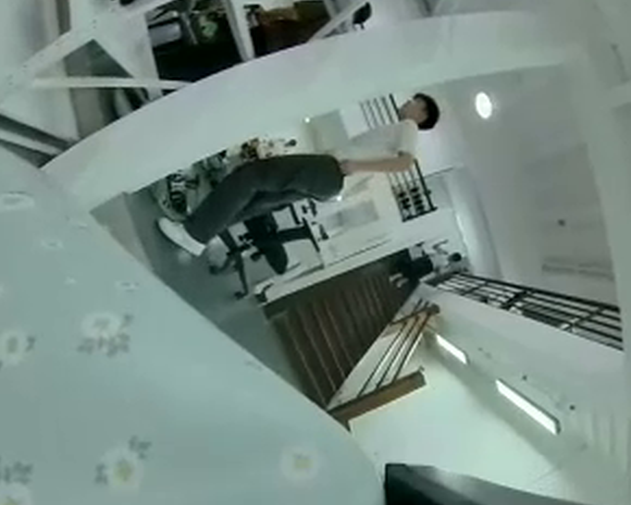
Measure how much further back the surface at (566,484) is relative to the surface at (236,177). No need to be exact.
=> 0.4 m
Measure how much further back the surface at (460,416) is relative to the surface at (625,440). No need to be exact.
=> 2.0 m
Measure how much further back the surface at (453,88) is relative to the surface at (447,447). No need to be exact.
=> 3.4 m
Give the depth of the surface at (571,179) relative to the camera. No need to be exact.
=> 5.0 m
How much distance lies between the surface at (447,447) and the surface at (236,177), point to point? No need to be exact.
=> 3.9 m
